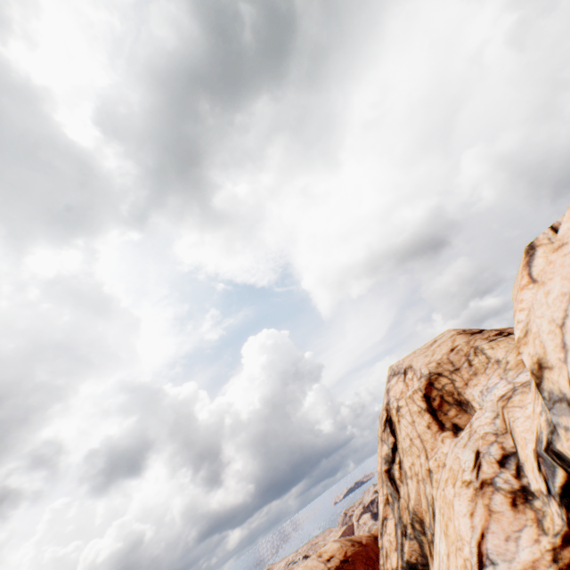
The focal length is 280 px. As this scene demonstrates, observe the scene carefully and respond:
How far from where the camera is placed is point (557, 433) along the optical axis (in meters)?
6.04

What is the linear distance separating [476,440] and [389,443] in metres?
6.84

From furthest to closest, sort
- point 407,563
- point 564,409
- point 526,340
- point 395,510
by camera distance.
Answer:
point 395,510 → point 407,563 → point 526,340 → point 564,409

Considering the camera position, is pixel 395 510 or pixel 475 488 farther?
pixel 395 510

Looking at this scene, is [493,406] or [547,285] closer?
[547,285]

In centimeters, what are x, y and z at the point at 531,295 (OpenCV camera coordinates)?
(578, 24, 669)

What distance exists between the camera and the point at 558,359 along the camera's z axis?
5.57 meters

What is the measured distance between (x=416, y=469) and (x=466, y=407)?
12.8 feet

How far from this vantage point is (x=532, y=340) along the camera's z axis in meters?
6.20

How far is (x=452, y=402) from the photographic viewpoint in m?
12.0

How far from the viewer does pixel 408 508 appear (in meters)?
12.9

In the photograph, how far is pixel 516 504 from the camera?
23.7 ft

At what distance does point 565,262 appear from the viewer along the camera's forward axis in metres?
5.16

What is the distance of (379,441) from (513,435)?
931cm

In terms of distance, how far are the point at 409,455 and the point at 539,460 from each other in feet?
25.3

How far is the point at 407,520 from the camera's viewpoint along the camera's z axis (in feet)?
42.0

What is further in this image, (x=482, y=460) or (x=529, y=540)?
(x=482, y=460)

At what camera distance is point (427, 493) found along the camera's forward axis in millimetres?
11836

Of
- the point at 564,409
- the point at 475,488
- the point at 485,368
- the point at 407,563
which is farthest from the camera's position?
the point at 407,563

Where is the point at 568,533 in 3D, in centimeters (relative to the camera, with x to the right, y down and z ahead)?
(596, 521, 599)

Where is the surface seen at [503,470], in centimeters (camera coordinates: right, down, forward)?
(616, 523, 802)

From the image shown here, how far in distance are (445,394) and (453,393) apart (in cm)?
33

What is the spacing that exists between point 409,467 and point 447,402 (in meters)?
3.97
